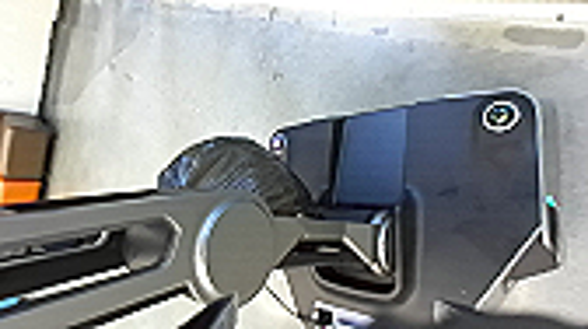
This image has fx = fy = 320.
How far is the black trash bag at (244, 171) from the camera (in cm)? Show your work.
Real size: about 24.5 cm
Edges: (177, 157), (304, 185)
Size in the image = sqrt((304 - 177)^2 + (185 - 157)^2) = 130 px
Depth = focal length * real size / size in the image = 320 * 24.5 / 130 = 60.3 cm
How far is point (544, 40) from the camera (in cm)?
70.7
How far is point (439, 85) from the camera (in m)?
0.85
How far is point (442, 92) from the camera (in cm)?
84.1
